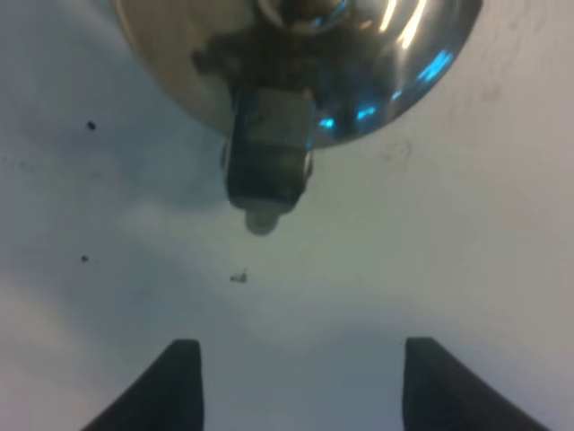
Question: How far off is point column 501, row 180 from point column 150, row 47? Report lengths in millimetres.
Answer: Going straight from point column 150, row 47 to point column 501, row 180 covers 156 mm.

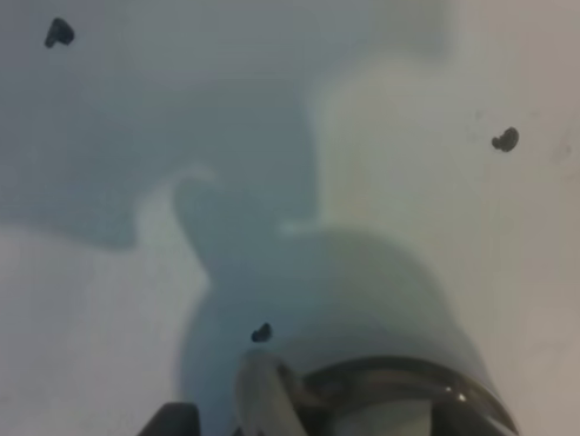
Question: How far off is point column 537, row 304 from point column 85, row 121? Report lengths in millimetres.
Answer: Going straight from point column 85, row 121 to point column 537, row 304 covers 131 mm.

